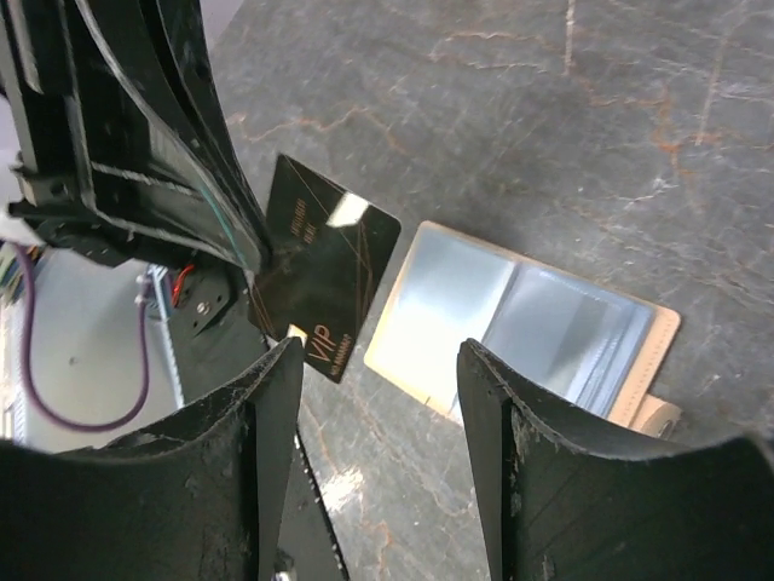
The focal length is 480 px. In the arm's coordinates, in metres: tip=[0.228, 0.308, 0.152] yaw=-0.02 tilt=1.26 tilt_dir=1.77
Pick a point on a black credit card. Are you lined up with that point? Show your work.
Black credit card: pixel (334, 241)
Spot straight below the gripper: (523, 385)
Error right in the picture ≈ -0.020 m
Error up in the picture ≈ 0.042 m
Picture right, in the arm's axes = (cos(yaw), sin(yaw)) = (cos(-0.02), sin(-0.02)) = (1.000, -0.020)
Picture up, in the arm's axes = (-sin(yaw), cos(yaw)) = (0.020, 1.000)
Move = error right × picture right + error up × picture up = -0.020 × (1.000, -0.020) + 0.042 × (0.020, 1.000) = (-0.019, 0.042) m
Goal = tip + move = (0.228, 0.308) + (-0.019, 0.042) = (0.209, 0.350) m
Length of the move = √((-0.019)² + 0.042²) = 0.046 m
Lined up (within 0.02 m)? 0.046 ≥ 0.02, so no
